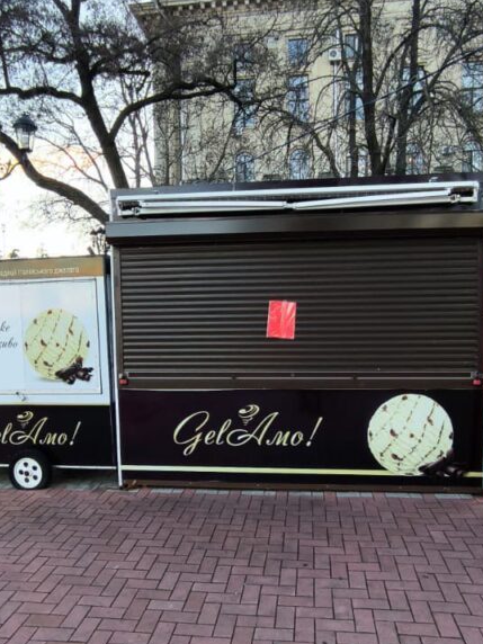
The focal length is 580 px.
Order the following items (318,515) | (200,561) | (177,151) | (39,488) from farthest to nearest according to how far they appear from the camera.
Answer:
1. (177,151)
2. (39,488)
3. (318,515)
4. (200,561)

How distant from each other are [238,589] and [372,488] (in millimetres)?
2183

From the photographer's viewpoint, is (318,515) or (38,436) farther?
(38,436)

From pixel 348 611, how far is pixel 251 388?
99.1 inches

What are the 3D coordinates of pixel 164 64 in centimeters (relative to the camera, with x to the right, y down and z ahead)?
(-194, -650, 1518)

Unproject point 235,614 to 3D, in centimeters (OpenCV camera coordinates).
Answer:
(-3, 179, 346)

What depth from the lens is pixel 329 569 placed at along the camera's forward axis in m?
4.03

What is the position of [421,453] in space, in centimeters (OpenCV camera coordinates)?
(170, 125, 543)

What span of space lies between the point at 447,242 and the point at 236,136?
12.0 metres

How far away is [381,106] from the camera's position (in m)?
13.8

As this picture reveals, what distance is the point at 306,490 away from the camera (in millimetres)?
5646

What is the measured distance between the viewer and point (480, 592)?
3.66m

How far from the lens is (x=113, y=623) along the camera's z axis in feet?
11.1

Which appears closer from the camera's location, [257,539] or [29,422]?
[257,539]

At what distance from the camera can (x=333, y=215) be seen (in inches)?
212

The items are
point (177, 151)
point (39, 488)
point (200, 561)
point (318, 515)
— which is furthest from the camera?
point (177, 151)

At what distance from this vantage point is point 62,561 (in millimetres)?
4302

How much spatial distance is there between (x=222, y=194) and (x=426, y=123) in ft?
27.8

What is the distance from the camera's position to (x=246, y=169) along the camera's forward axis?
16861 millimetres

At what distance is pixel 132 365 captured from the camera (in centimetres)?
587

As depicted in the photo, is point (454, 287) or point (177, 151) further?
point (177, 151)

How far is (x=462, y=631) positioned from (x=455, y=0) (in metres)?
16.0

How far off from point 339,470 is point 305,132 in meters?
9.78
